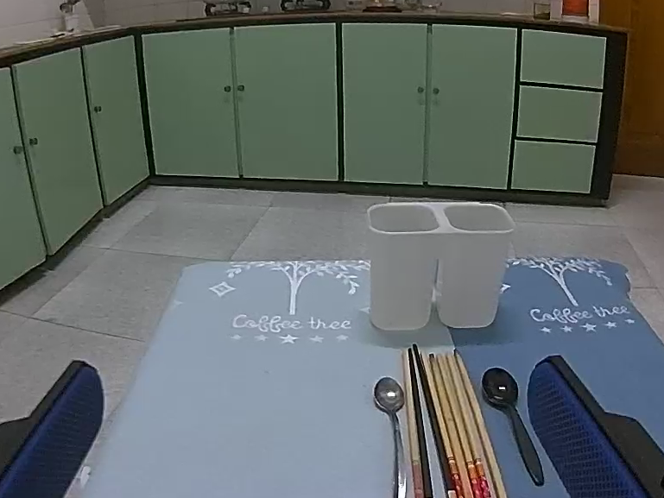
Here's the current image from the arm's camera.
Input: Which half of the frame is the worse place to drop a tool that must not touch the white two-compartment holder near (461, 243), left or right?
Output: Right
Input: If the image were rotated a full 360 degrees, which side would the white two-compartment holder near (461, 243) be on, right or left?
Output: Right
